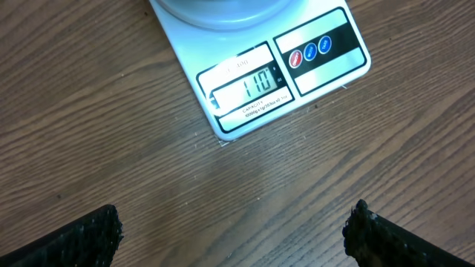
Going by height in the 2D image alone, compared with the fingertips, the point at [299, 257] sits lower.
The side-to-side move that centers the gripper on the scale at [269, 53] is 27mm to the right.
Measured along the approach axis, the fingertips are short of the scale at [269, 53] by 143mm.
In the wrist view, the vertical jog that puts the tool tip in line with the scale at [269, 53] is 44mm up.
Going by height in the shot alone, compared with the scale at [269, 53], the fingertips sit lower.
